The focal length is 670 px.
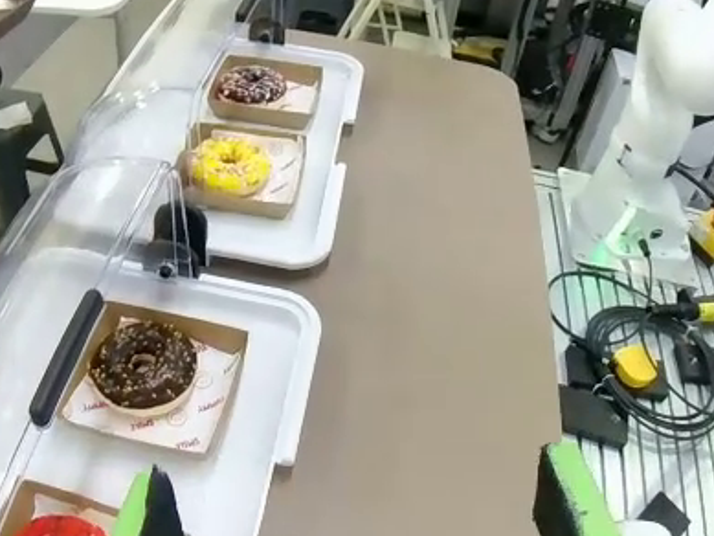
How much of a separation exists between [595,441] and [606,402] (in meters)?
0.054

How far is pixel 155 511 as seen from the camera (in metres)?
0.121

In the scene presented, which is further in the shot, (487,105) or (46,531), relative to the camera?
(487,105)

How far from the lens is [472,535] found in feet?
1.722

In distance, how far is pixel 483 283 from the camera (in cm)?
72.8

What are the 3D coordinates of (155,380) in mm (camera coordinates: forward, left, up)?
(528, 166, -94)

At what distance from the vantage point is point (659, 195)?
0.953m

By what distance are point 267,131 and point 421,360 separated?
14.76 inches

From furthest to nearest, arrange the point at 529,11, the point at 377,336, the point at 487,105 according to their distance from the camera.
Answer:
the point at 529,11 → the point at 487,105 → the point at 377,336

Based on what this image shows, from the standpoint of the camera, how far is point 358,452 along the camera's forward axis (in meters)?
0.563

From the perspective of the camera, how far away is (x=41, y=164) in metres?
1.941

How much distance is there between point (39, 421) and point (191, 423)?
231 mm

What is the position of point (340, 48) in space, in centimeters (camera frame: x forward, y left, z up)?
(104.3, 2.3, 35.7)

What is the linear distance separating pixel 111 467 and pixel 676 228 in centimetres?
90.2

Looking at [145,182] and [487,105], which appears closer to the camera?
[145,182]

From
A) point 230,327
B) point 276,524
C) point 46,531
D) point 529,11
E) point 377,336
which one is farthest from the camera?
point 529,11

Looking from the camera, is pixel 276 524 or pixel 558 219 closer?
pixel 276 524

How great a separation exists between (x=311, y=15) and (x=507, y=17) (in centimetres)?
92.8

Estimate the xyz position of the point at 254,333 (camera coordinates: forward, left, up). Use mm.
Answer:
(619, 96, -61)

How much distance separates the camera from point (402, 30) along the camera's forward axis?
2118 millimetres

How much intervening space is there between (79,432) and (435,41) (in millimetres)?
1667

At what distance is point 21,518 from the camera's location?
1.437 feet

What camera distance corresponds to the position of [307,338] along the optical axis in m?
0.607
